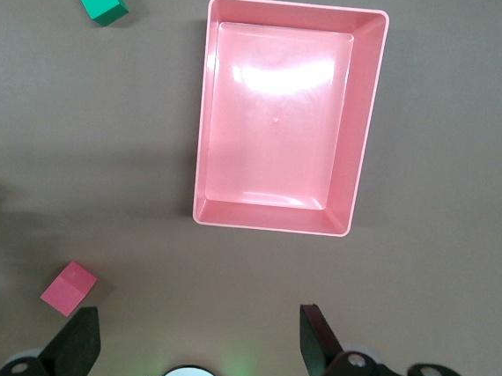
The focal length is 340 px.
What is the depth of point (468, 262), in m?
0.631
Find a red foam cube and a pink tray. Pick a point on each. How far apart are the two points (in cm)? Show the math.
Red foam cube: pixel (74, 282), depth ≈ 61.4 cm
Pink tray: pixel (289, 79), depth ≈ 56.0 cm
Gap across the image ≈ 51.5 cm
Depth gap = 61.4 - 56.0 = 5.4 cm
Straight-line distance = √(gap across the image² + depth gap²) = √(51.5² + 5.4²) = 51.8 cm
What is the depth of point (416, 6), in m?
0.528
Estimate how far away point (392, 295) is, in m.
0.652
